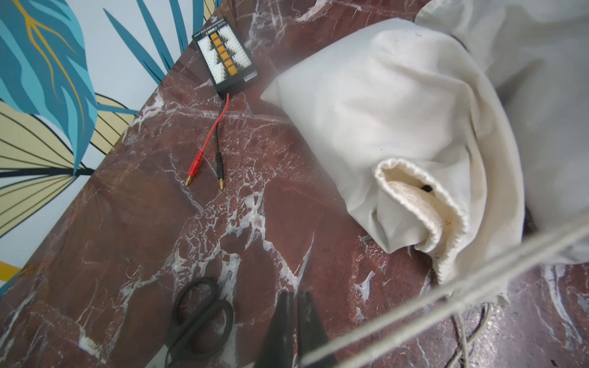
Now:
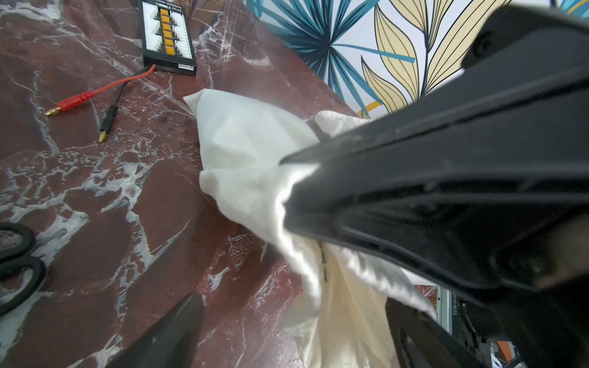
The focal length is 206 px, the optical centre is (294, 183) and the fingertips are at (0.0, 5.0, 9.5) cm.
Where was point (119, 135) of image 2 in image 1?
[231, 176]
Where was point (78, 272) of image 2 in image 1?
[251, 304]
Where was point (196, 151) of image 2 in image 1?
[292, 156]
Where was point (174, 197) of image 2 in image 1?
[292, 214]
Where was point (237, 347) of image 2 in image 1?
[418, 362]
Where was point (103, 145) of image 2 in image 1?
[225, 190]
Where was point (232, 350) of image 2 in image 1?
[412, 365]
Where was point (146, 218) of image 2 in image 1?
[278, 242]
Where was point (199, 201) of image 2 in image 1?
[315, 208]
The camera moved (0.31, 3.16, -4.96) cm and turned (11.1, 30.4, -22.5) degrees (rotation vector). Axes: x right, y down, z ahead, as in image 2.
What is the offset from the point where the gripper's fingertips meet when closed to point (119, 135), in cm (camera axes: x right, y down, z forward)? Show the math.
Same point in image 1: (231, 176)
Lens distortion: small
With the camera's turn undone = (231, 176) rotated by (-11.1, -30.4, 22.5) degrees = (77, 161)
Shift in x = 77 - 119 = -42 px
Pixels from centre = 77 - 294 = -217 px
Depth = (focal length · move right - pixels from centre · move ahead) / shift = (206 · 0.31 - (-217) · (-4.96)) / (-42) = (63.86 - 1076.32) / (-42) = -1012.46 / (-42) = 24.1 cm
Right of the camera ≈ -20.4 cm
Down from the camera ≈ -5.3 cm
From the fingertips = (right, down, depth) - fingertips = (-20.4, -5.3, 24.1) - (0.0, 5.0, 9.5) = (-20.4, -10.3, 14.6) cm
Between the fingers? no
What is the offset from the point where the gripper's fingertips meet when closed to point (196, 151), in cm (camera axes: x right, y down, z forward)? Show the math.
Same point in image 1: (292, 156)
Lens distortion: small
With the camera's turn undone = (292, 156) rotated by (-11.1, -30.4, 22.5) degrees = (178, 173)
Shift in y = 173 - 151 = 22 px
Pixels from centre = 173 - 183 = -10 px
Depth = (focal length · move down - pixels from centre · move ahead) / shift = (206 · 3.16 - (-10) · (-4.96)) / 22 = (650.96 - 49.6) / 22 = 601.36 / 22 = 27.3 cm
Right of the camera ≈ -12.9 cm
Down from the camera ≈ -3.9 cm
From the fingertips = (right, down, depth) - fingertips = (-12.9, -3.9, 27.3) - (0.0, 5.0, 9.5) = (-12.9, -8.9, 17.8) cm
Between the fingers? no
